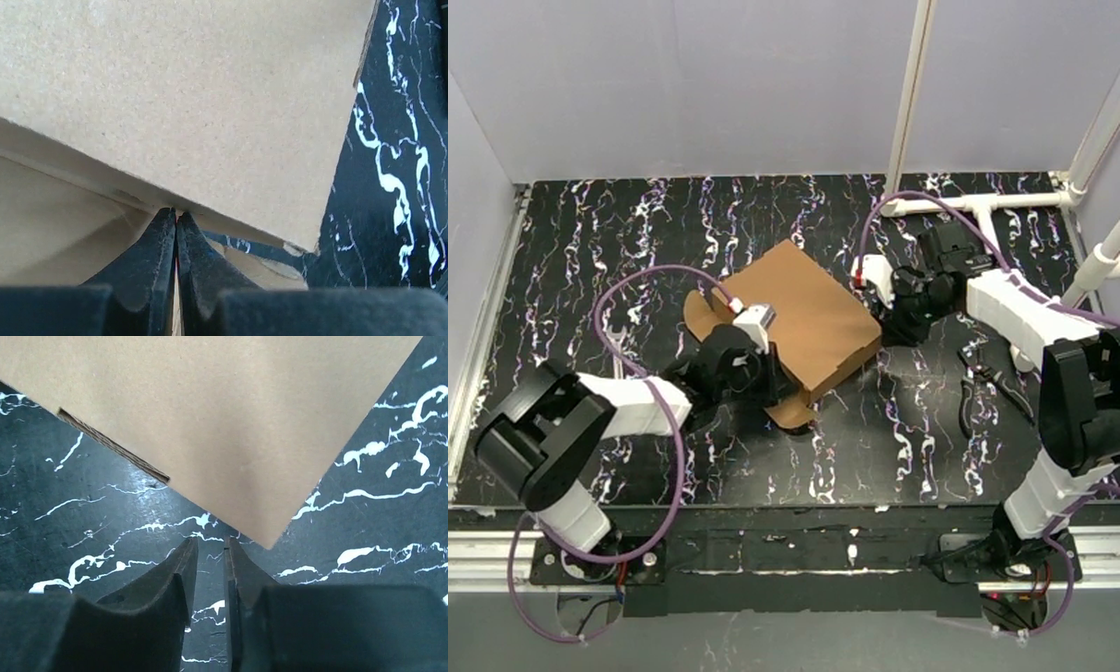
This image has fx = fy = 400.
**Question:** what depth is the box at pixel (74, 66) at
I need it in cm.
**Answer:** about 8.8 centimeters

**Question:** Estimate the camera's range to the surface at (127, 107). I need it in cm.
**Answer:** about 9.6 centimeters

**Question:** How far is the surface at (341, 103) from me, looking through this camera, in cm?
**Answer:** about 14.3 centimeters

